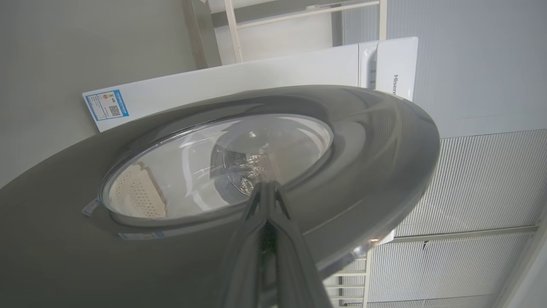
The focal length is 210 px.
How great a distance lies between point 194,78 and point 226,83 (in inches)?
2.85

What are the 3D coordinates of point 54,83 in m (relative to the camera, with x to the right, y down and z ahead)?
(-0.489, -0.149, 0.438)

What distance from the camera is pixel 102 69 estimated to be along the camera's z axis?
55.0cm

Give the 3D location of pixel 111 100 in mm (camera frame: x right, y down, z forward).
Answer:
(-398, -121, 502)

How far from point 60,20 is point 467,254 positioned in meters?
2.287

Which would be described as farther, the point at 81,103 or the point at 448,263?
the point at 448,263

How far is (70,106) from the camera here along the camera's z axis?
1.557 feet

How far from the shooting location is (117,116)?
518mm

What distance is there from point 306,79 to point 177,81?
287 millimetres

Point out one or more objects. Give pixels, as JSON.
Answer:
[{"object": "washing machine door", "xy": [363, 141]}]

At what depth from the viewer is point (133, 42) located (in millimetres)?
652

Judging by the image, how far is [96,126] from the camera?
0.539 m

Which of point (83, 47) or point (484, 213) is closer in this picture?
point (83, 47)

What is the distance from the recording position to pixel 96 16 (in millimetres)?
536

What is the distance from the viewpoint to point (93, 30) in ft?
1.733

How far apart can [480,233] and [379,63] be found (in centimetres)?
158.8

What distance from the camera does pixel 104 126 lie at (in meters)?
0.535

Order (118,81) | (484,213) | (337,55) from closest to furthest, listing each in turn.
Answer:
(337,55)
(118,81)
(484,213)
